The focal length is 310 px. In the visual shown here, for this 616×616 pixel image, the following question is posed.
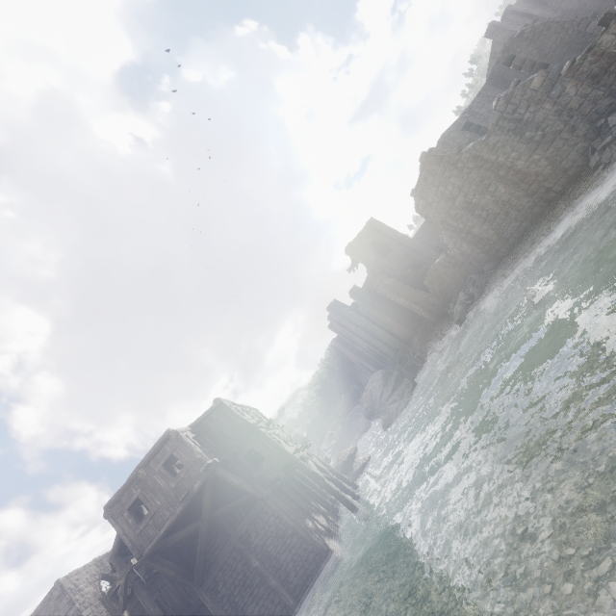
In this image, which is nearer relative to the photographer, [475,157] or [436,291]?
[475,157]

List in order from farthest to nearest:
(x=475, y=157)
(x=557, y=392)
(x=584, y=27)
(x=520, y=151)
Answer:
(x=584, y=27)
(x=475, y=157)
(x=520, y=151)
(x=557, y=392)

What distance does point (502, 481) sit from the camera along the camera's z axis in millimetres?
7047

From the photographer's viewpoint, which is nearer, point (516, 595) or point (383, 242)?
point (516, 595)

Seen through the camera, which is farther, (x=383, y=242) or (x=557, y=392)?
(x=383, y=242)

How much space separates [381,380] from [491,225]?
813 inches

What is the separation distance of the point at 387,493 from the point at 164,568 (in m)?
10.9

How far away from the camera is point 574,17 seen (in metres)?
23.5

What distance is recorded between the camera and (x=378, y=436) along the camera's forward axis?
2934 cm

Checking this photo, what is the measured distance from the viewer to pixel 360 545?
1334 cm

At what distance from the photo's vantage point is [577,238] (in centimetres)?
1167

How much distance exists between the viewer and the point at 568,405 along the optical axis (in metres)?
6.58

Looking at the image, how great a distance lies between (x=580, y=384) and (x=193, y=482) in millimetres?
15552

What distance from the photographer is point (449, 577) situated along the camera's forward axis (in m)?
6.52

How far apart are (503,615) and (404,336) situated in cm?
3436

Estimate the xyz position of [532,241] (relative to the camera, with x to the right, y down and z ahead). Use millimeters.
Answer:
(11578, -3446, 15867)

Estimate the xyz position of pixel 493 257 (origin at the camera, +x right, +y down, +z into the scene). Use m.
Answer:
(12.19, -3.32, 20.27)

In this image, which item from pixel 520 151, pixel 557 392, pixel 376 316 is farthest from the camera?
pixel 376 316

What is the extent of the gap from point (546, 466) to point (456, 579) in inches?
116

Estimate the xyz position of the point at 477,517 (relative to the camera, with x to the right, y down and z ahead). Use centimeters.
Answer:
(386, 476, 700)

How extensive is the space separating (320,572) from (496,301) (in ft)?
54.2

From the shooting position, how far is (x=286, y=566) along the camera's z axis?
14.8 m

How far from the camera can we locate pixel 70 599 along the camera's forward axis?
21.4 metres
